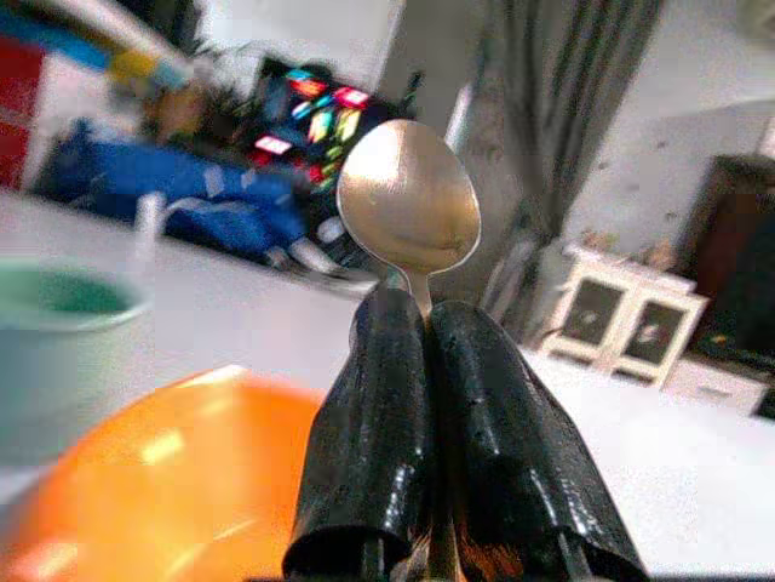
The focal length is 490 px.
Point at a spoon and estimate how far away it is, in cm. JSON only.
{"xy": [411, 210], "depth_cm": 13.2}
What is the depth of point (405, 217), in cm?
13.2
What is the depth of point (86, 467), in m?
0.156
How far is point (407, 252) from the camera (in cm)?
13.0
